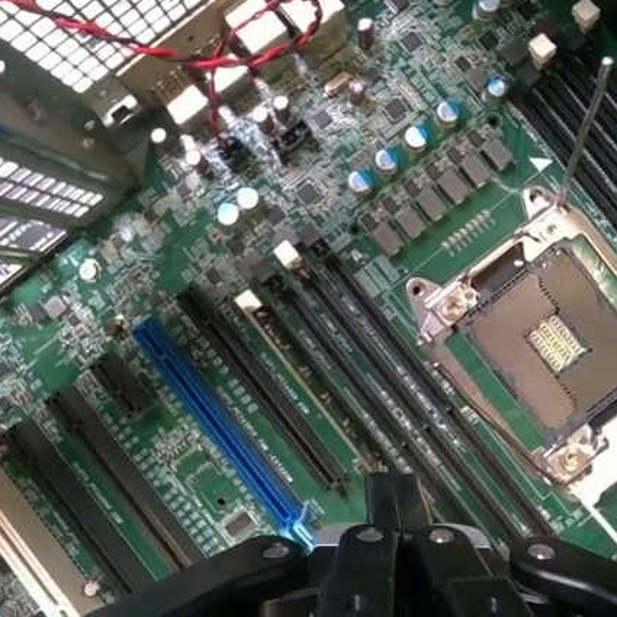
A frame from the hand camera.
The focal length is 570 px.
* **depth to the empty CPU socket (metres):** 0.213
* **the empty CPU socket width estimate (metres):** 0.049
* **sensor-to-ram distance (metres):** 0.214
* **spatial distance the empty CPU socket at column 558, row 341 to the ram at column 311, row 382 (metres):** 0.094
